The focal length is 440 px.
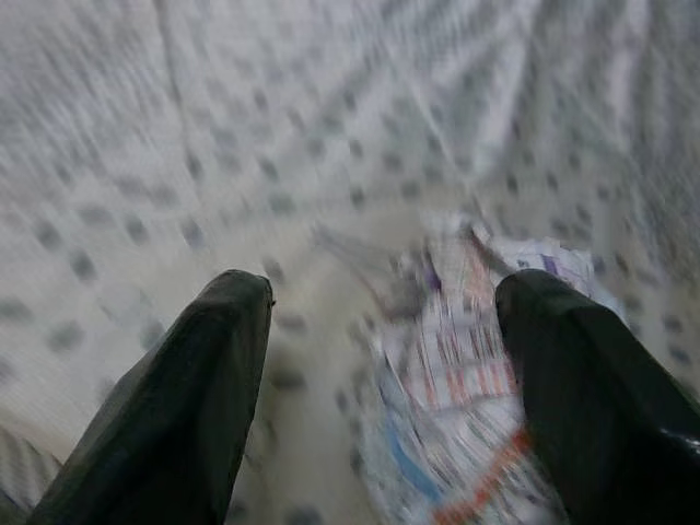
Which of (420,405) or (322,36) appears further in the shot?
(322,36)

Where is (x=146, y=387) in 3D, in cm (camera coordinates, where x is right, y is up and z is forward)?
(-2.7, -1.7, 5.9)

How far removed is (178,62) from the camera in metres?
0.15

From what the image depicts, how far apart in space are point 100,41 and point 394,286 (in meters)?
0.13

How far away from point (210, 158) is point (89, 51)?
5.8 centimetres

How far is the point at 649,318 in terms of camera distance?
0.473 ft

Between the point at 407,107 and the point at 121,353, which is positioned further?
the point at 407,107

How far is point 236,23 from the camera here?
6.81 inches

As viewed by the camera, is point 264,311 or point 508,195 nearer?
point 264,311

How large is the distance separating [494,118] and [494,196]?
0.04m

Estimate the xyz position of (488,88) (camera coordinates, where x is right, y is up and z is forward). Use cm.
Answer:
(6.0, 7.4, 19.1)

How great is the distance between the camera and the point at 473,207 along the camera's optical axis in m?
0.15

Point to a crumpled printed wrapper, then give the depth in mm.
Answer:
[459, 371], 104 mm

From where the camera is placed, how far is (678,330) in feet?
0.47

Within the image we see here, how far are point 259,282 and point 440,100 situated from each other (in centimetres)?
12.2

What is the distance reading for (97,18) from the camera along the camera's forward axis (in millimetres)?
155

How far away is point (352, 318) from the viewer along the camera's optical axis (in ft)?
0.39

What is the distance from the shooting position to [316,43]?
0.585ft
